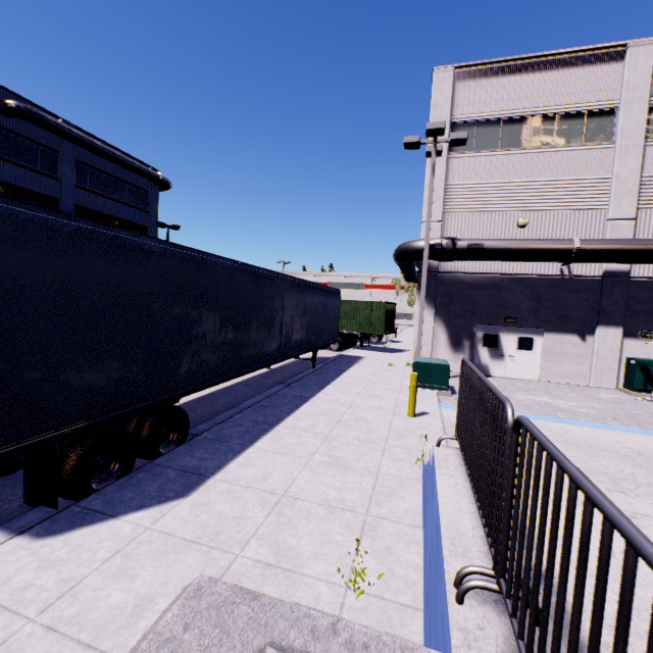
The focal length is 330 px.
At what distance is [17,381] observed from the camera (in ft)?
12.0

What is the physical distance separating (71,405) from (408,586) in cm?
457

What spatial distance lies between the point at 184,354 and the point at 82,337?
6.62ft

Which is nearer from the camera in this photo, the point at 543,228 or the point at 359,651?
the point at 359,651

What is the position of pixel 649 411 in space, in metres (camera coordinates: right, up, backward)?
(11.26, -2.97, -11.38)

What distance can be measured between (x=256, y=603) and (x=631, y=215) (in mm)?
19795

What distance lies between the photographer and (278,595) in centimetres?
319

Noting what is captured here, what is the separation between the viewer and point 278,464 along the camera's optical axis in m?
5.77

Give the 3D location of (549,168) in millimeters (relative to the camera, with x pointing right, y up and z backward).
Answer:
(10413, 7363, -15250)

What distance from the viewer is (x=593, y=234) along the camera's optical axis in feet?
48.8

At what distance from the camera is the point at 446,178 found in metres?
16.5

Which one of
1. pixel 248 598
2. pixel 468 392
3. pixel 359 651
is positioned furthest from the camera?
pixel 468 392

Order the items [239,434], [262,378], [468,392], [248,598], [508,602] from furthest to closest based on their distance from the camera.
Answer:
[262,378] → [239,434] → [468,392] → [508,602] → [248,598]

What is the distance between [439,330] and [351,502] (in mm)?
13513

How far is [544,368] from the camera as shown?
1566cm

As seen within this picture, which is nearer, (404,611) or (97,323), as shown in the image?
(404,611)

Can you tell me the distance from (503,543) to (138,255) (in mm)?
5572

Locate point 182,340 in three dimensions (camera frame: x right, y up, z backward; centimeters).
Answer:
(-272, -26, -614)

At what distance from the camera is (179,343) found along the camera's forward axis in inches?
239

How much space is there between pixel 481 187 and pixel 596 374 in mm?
10284

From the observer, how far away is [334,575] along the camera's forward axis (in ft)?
11.3

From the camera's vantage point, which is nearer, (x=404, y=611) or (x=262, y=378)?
(x=404, y=611)

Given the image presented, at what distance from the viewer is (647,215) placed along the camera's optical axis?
563 inches
